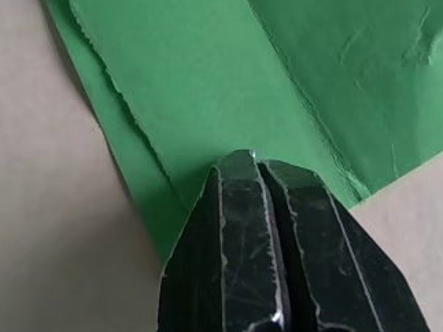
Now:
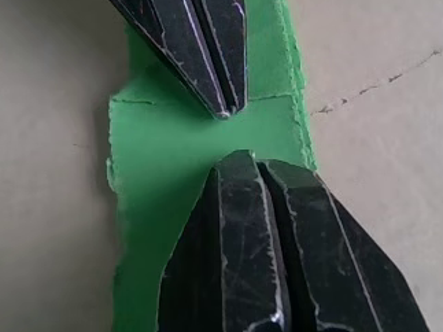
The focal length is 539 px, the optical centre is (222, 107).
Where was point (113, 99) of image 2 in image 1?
moved
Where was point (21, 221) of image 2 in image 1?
out of view
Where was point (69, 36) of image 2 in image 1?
out of view
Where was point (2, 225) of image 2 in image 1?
out of view
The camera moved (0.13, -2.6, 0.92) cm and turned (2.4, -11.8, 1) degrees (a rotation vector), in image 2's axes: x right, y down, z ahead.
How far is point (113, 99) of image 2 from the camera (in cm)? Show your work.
Same point in image 1: it moved, so can't triangulate
Estimated depth ~ 11.0 cm
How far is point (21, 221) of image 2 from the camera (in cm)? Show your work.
Same point in image 1: out of view, so can't triangulate
Estimated depth ~ 10.5 cm
